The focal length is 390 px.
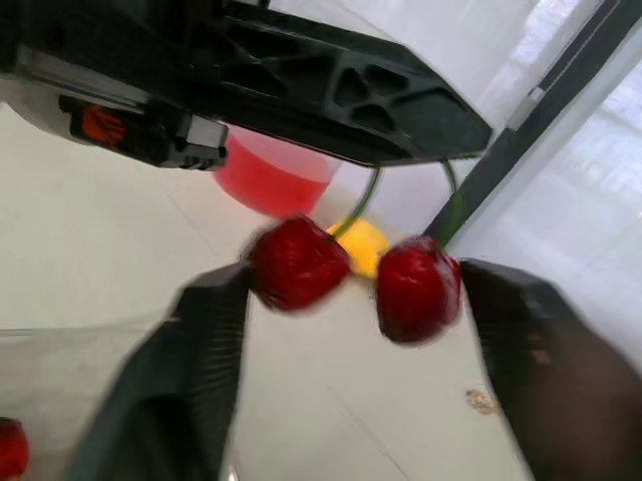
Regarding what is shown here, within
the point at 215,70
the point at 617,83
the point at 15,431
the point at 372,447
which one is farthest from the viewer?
the point at 617,83

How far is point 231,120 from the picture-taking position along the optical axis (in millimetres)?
90

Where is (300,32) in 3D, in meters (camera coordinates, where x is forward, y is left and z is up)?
(0.083, 0.005, 0.044)

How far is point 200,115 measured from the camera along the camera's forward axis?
9.2cm

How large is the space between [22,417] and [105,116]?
19.9cm

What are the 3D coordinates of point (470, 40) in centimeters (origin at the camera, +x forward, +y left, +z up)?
(72.2, -27.0, 36.9)

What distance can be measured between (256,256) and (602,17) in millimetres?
741

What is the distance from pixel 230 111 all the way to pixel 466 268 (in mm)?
68

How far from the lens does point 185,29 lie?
0.272 ft

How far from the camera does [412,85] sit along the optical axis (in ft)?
0.26

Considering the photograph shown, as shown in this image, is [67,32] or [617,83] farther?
[617,83]

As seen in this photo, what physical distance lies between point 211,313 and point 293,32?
6.0 cm

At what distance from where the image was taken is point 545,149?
0.69 m

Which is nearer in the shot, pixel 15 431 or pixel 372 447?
pixel 15 431

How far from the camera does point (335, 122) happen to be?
3.23 inches

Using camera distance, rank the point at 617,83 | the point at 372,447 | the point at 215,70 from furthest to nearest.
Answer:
the point at 617,83 → the point at 372,447 → the point at 215,70

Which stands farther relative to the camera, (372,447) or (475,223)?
(475,223)

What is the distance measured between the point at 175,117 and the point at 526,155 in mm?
741

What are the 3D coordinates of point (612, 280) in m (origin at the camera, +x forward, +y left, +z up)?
(0.636, -0.467, -0.063)

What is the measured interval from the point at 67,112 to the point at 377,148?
7.6 cm

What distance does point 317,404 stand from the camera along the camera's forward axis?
0.31 meters

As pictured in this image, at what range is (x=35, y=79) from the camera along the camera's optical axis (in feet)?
0.21

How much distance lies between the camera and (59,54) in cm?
6.2
